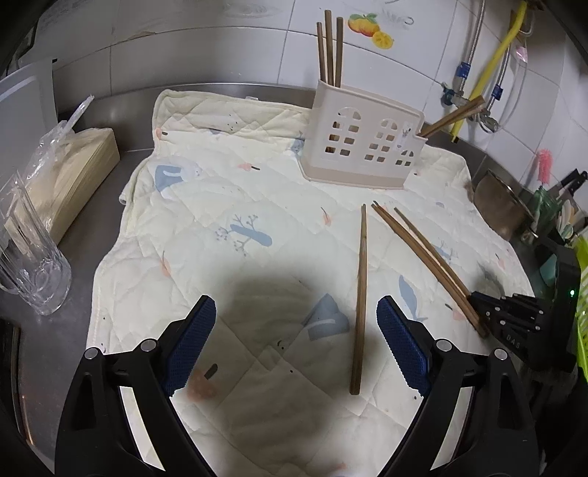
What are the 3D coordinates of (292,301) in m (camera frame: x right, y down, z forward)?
(-0.003, 0.055, 0.190)

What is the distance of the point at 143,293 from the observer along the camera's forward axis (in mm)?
159

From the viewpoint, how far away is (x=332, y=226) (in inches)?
10.54

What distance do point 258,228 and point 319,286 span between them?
0.297 ft

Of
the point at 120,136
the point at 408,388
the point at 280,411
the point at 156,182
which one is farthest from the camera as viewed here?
the point at 120,136

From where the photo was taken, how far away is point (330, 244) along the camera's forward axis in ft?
0.809

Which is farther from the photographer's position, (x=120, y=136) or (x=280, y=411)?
(x=120, y=136)

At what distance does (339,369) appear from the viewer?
15.3cm

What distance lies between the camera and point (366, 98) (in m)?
0.238

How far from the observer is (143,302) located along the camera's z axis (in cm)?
15.5

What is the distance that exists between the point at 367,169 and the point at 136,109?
16.39 inches

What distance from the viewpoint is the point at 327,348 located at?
0.542 ft

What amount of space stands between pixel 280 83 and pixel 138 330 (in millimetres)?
417

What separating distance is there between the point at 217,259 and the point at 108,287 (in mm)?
113

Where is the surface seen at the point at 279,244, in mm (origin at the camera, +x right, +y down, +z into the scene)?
(-17, 7, 232)

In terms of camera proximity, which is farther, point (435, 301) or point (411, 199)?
point (411, 199)

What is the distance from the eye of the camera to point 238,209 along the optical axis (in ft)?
0.837
